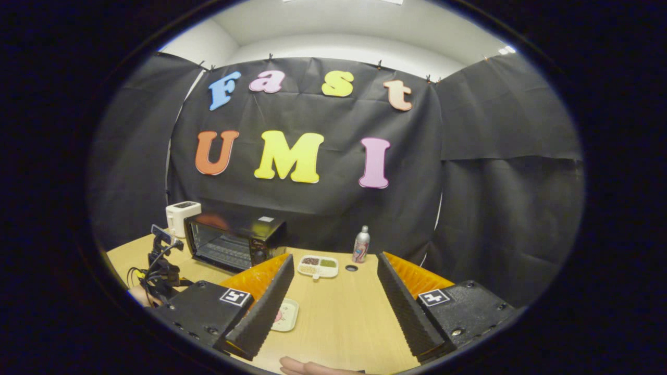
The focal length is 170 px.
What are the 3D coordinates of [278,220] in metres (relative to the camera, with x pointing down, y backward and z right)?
(0.133, -0.639, -0.231)

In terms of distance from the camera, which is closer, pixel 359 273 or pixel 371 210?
pixel 359 273

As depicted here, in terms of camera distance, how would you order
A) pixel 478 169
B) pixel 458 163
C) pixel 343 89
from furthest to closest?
1. pixel 343 89
2. pixel 458 163
3. pixel 478 169

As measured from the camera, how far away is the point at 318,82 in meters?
0.80

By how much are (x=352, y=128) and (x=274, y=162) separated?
451 mm

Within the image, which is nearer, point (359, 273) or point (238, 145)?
point (359, 273)

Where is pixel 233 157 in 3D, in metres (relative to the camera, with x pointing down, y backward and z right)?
(-0.204, -0.770, -0.548)

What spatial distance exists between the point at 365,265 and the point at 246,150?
0.87m

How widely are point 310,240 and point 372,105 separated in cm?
90.6

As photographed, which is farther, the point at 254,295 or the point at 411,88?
the point at 411,88

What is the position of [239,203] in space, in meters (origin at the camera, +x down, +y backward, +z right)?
(0.079, -0.793, -0.510)

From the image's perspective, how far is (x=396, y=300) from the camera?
3.41 inches

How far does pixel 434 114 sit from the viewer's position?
0.82m

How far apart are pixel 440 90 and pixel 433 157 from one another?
23.33 inches

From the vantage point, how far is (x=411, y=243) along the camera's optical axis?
2.780 feet

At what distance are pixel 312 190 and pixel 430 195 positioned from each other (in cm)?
64.1

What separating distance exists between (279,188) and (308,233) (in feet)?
0.99

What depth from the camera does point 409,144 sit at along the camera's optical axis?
0.84 meters

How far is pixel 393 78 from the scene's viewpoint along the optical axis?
82.8 centimetres

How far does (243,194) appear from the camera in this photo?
0.79m

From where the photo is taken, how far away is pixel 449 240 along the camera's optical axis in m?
0.68

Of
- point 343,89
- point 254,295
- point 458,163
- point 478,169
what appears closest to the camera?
point 254,295

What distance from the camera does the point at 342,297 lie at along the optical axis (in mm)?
436
